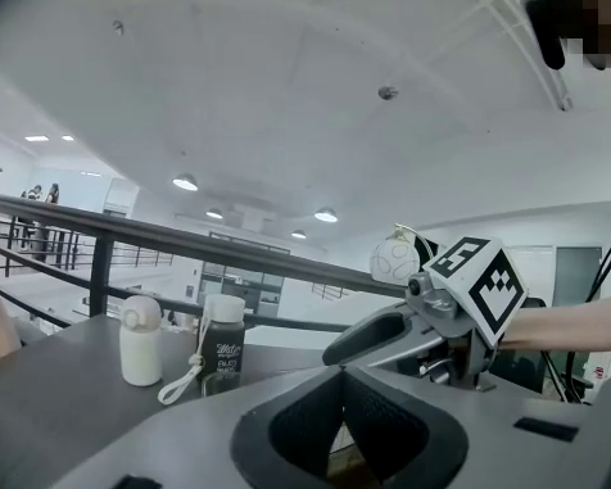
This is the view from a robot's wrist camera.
depth from camera for the spot at pixel (378, 159)
a: 11.4 feet
b: 5.2 feet
a
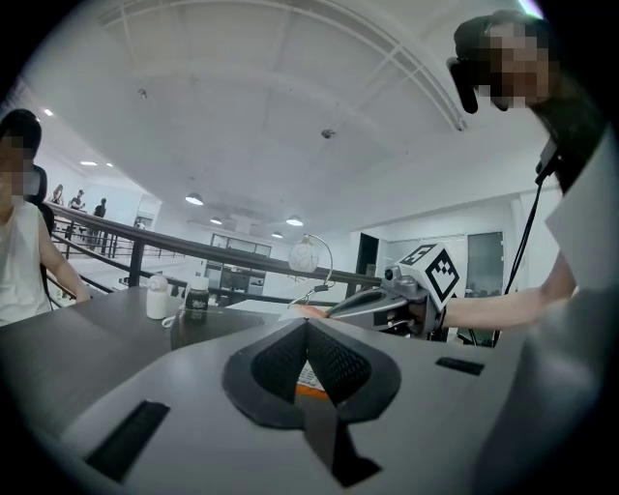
depth from camera for the spot at pixel (394, 189)
a: 15.4 feet
b: 4.8 feet
c: 8.6 feet
d: 2.7 feet
c
